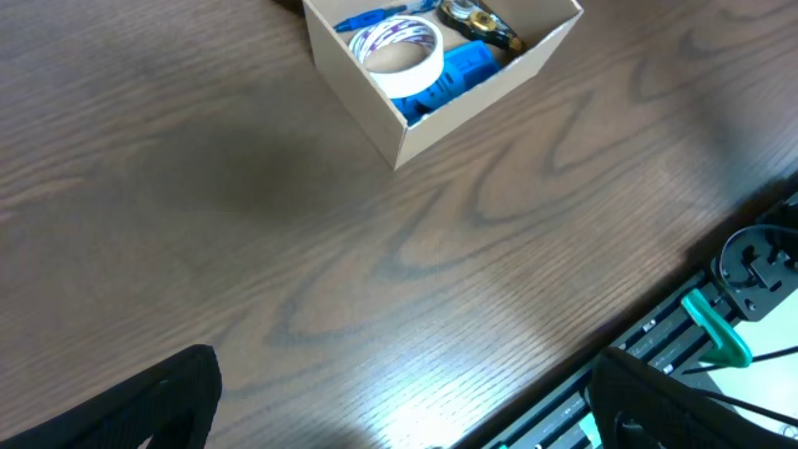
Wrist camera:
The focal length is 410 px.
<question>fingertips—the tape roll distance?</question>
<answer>0.383 m.</answer>
